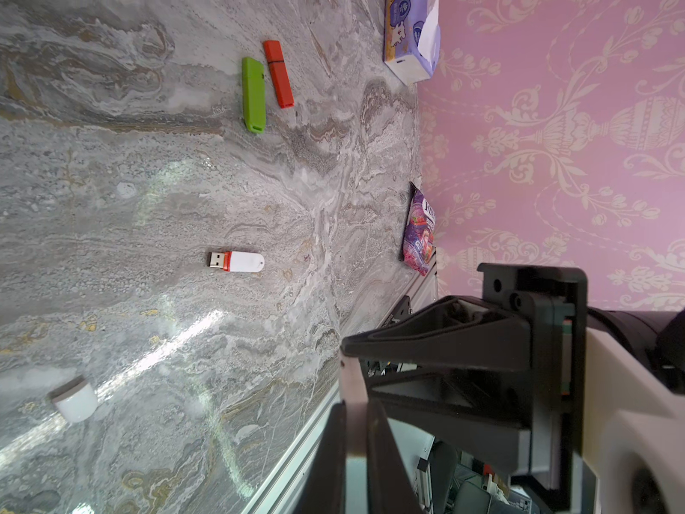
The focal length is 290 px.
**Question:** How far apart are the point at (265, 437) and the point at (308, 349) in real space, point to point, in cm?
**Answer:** 10 centimeters

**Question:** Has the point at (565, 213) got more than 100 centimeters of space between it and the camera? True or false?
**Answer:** false

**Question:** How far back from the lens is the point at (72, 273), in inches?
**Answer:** 7 inches

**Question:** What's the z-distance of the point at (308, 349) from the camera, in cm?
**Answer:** 37 centimeters

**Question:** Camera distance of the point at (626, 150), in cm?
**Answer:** 50 centimeters

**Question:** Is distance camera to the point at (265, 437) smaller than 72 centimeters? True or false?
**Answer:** true

